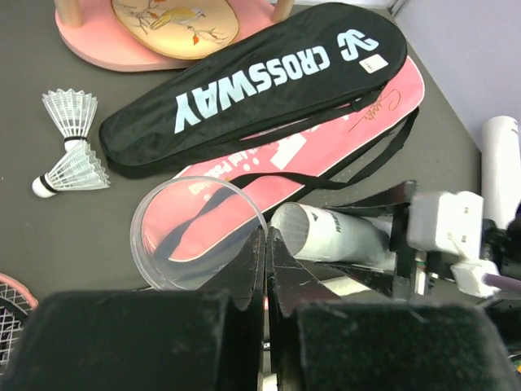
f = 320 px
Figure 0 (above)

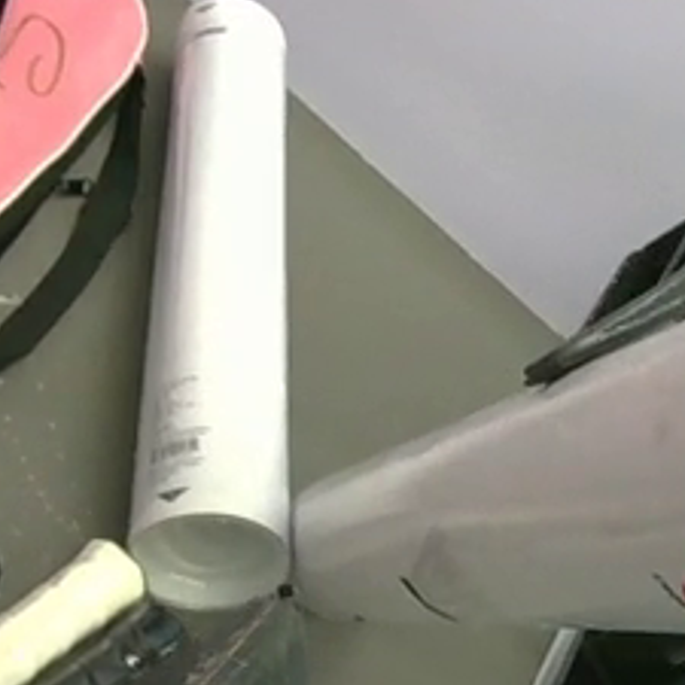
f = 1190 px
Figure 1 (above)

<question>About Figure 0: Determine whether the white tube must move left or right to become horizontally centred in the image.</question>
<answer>left</answer>
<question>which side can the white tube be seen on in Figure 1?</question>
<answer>left</answer>
